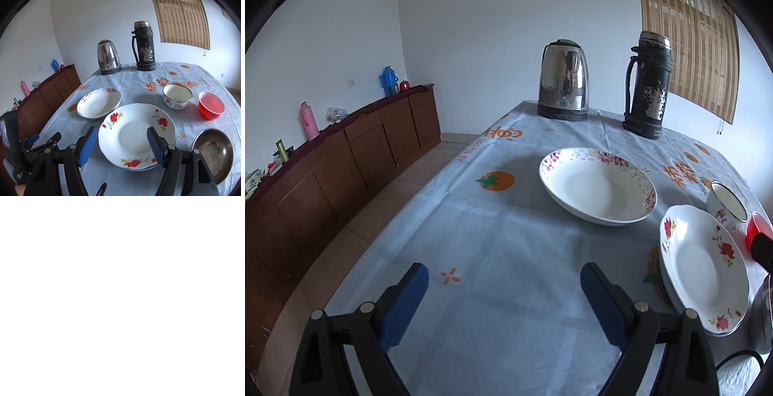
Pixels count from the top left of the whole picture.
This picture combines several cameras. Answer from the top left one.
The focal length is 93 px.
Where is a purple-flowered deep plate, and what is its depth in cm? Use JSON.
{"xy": [99, 102], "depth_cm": 37.0}
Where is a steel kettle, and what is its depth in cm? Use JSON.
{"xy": [108, 57], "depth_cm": 56.4}
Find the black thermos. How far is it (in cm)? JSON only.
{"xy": [144, 46], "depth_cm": 46.2}
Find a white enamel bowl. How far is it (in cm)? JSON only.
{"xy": [177, 96], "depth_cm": 30.0}
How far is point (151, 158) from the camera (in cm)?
15.0
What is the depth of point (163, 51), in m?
1.468
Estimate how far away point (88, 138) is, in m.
0.089
